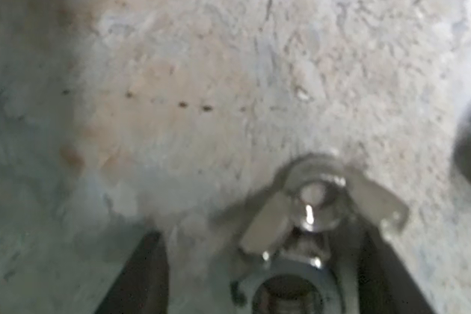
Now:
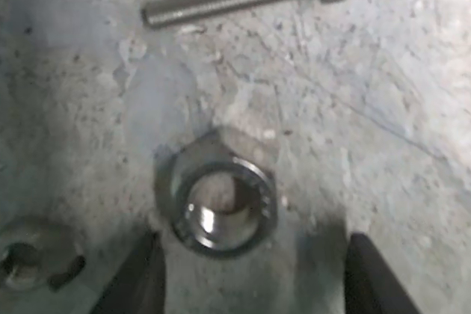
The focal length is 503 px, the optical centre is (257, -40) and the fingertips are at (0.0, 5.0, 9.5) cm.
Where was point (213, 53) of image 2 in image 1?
out of view
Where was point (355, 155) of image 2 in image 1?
out of view
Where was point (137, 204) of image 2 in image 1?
[438, 166]
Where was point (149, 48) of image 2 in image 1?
out of view
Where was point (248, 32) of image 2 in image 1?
out of view
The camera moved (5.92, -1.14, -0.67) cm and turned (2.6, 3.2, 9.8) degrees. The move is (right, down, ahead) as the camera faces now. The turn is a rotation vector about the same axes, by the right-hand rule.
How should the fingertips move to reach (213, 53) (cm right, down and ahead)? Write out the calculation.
Same point in image 1: out of view, so can't triangulate
Depth by eye ≈ 9.8 cm
Right of the camera = (x - centre x) × depth / focal length = (213 - 257) × 9.8 / 503 = -0.9 cm
Down from the camera = (y - centre y) × depth / focal length = (53 - (-40)) × 9.8 / 503 = 1.8 cm
Offset = (right, down, depth) - fingertips = (-0.9, 1.8, 9.8) - (0.0, 5.0, 9.5) = (-0.9, -3.2, 0.3) cm
If I closed now, would that point be between the fingertips? no
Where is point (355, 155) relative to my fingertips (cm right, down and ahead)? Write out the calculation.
Same point in image 1: out of view, so can't triangulate
Depth by eye ≈ 10.2 cm
Right of the camera ≈ 2.0 cm
Down from the camera ≈ 3.7 cm
Offset = (right, down, depth) - fingertips = (2.0, 3.7, 10.2) - (0.0, 5.0, 9.5) = (2.0, -1.3, 0.7) cm
If I closed now, would that point be between the fingertips? maybe
